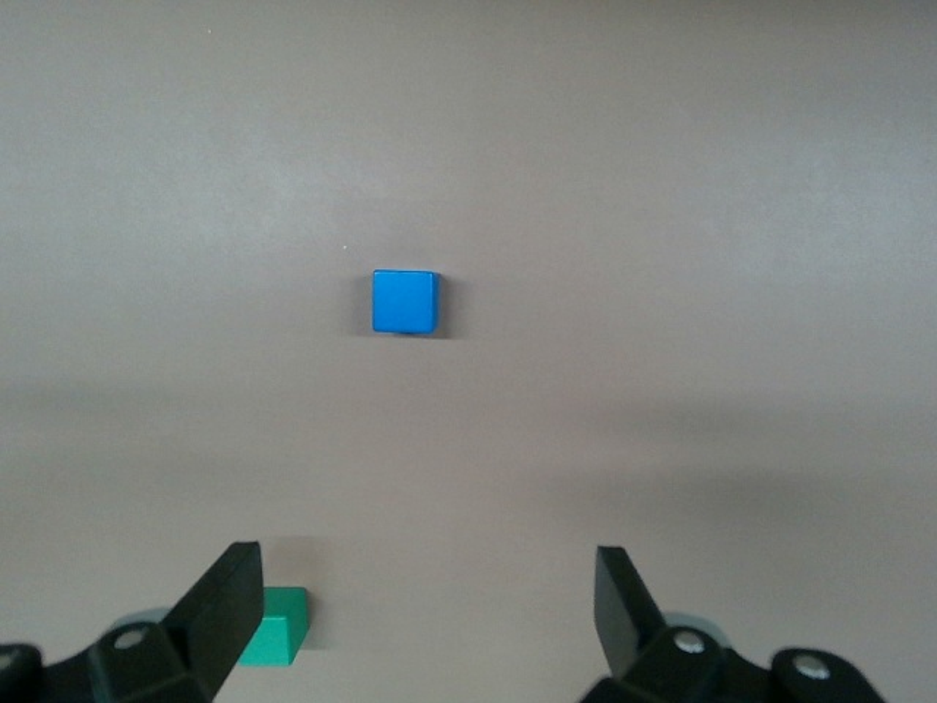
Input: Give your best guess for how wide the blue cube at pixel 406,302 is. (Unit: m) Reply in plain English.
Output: About 0.050 m.
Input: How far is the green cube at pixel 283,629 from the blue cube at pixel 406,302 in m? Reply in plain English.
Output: Around 0.306 m.
